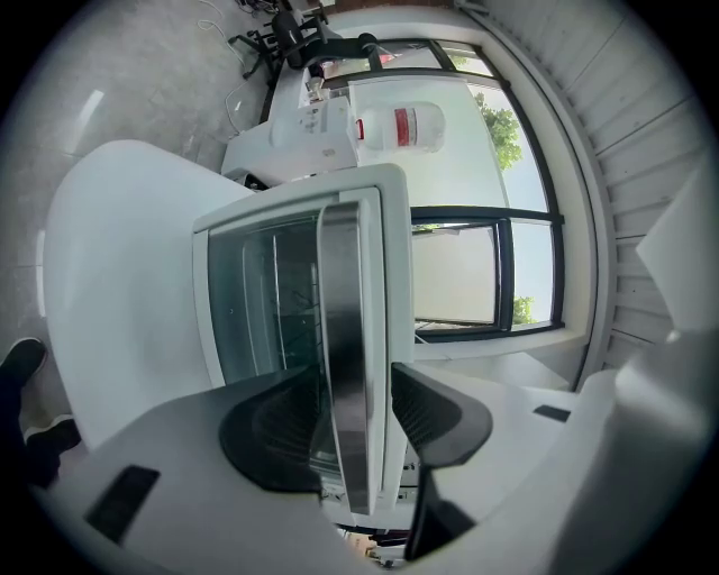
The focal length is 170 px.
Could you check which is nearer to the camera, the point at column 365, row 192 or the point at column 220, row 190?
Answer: The point at column 365, row 192
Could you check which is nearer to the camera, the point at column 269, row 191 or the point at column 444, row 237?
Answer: The point at column 269, row 191
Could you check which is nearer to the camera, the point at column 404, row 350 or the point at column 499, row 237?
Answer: The point at column 404, row 350
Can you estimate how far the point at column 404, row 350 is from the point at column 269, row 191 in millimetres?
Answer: 171 mm
